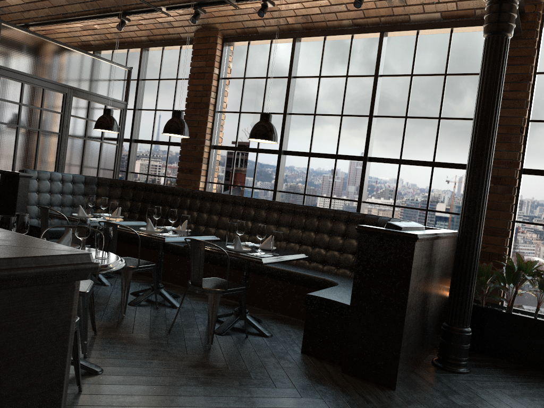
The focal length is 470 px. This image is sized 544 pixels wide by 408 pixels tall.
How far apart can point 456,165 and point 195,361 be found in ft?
11.8

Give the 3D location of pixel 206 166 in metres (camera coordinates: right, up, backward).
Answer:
(-0.98, 0.57, -7.07)

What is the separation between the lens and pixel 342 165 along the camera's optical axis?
19.9 ft

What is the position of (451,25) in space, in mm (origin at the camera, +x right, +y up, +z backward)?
(2041, 2029, -5363)

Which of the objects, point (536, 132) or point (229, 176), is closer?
point (536, 132)

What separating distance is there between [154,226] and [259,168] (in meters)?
1.93

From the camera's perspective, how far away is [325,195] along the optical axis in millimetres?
6166

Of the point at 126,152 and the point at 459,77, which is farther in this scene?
the point at 126,152

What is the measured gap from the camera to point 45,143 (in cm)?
679

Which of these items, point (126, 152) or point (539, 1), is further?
point (126, 152)

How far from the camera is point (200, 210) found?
6.46 m

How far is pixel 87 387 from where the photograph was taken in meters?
2.87

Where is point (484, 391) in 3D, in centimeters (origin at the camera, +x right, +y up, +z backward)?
(164, -145, -363)

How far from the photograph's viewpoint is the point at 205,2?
18.7ft

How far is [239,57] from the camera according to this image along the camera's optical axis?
22.9 feet

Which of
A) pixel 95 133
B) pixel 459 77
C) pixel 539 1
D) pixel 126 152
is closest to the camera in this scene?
pixel 539 1

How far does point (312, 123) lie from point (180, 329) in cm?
333

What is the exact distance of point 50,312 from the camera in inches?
37.1

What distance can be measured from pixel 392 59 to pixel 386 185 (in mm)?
1549

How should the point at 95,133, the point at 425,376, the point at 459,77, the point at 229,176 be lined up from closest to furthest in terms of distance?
the point at 425,376
the point at 459,77
the point at 229,176
the point at 95,133

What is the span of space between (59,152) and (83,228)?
178 inches

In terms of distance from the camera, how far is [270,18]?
637 cm

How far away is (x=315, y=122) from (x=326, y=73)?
0.66m
